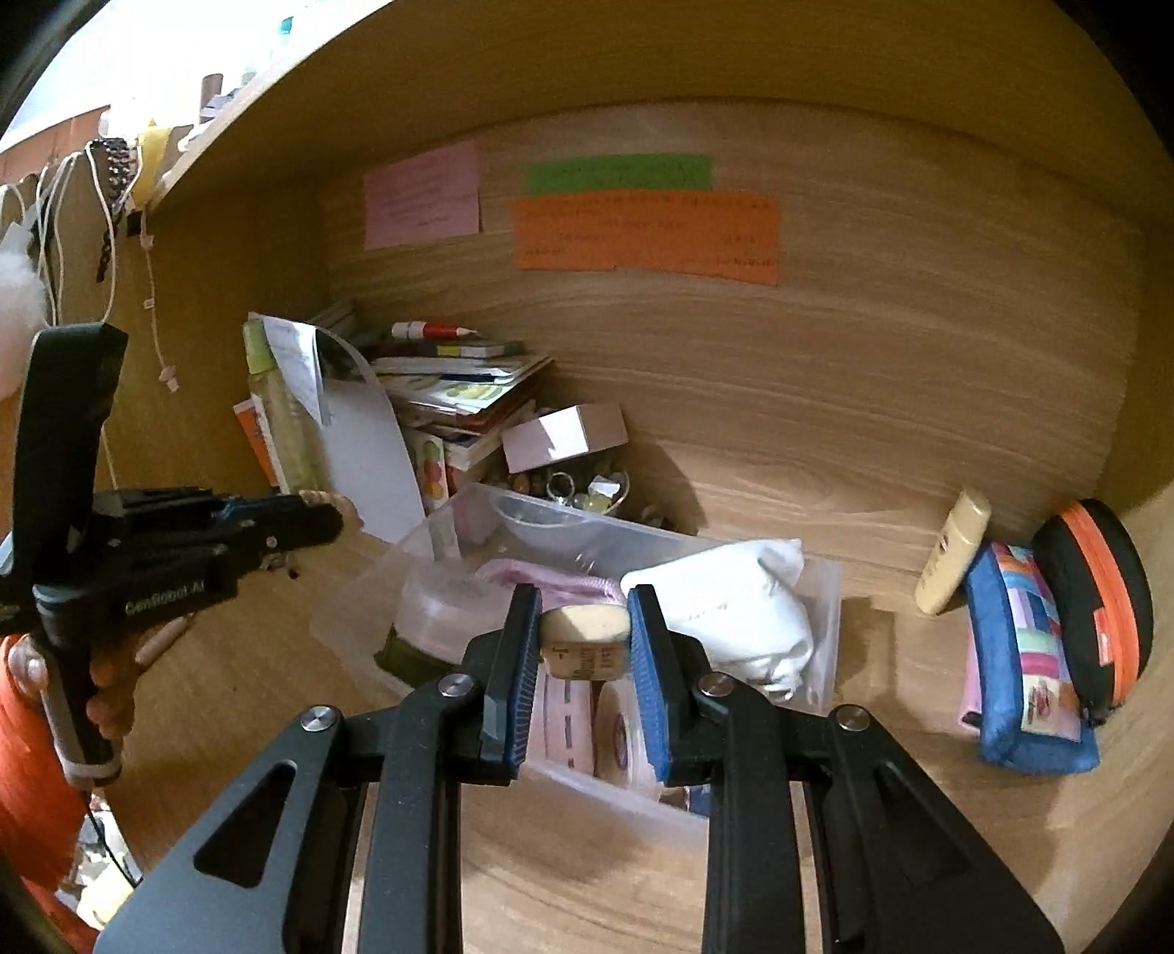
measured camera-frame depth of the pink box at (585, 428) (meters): 0.31
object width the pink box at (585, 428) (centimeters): 3
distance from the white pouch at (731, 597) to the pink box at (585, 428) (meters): 0.15
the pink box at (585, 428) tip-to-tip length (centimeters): 10
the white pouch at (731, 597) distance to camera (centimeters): 22
